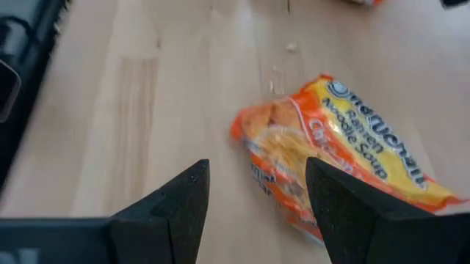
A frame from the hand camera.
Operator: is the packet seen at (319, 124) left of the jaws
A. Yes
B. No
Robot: B
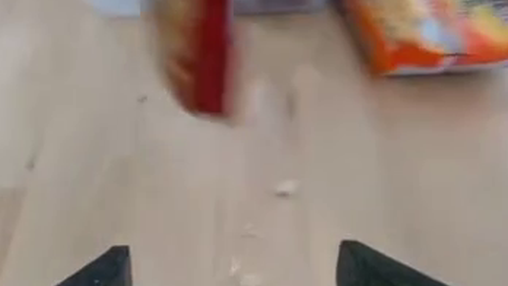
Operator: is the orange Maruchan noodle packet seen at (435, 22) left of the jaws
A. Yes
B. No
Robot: B
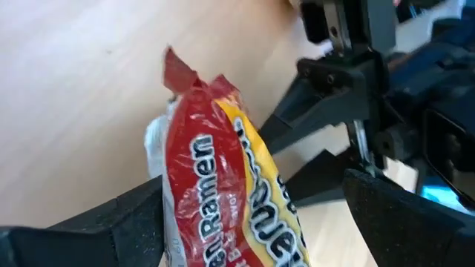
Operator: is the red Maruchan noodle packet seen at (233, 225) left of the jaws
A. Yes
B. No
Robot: A
